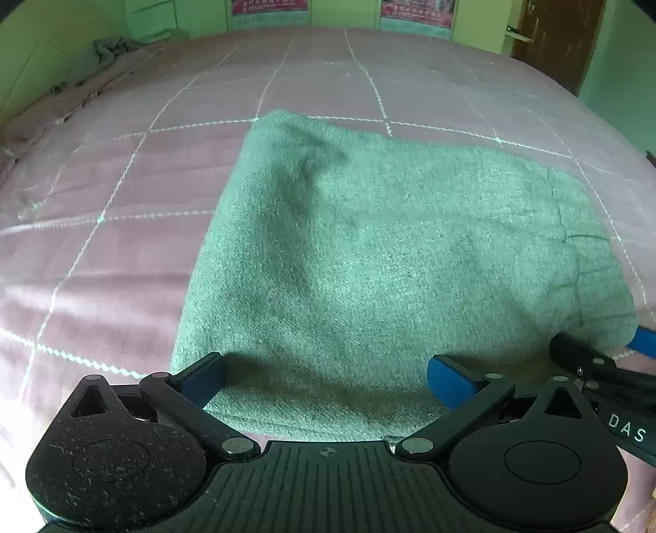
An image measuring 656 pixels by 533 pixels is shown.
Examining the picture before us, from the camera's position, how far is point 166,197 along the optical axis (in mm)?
266

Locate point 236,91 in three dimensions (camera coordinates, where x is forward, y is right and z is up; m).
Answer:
(0.400, -0.141, 0.303)

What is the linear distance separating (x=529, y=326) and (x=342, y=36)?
3.036 ft

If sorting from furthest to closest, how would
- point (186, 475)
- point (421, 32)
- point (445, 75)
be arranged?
point (421, 32) > point (445, 75) > point (186, 475)

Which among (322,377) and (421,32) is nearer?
(322,377)

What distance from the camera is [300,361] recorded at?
159 millimetres

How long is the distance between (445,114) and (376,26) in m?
1.462

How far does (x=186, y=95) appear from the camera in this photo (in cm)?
40.6

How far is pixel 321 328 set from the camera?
0.560ft

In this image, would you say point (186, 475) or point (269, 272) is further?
point (269, 272)

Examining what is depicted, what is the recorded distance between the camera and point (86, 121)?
39.4 cm

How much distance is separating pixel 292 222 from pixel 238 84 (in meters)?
0.380

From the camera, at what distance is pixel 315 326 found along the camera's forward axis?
0.563 feet

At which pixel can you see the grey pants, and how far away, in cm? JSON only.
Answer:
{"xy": [369, 254], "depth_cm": 19.5}

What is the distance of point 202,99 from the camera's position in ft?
1.279

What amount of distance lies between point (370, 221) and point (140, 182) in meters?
0.254

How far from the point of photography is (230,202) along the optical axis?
21.2cm

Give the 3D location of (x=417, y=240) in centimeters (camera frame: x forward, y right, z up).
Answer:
(19.6, 5.9, 3.0)
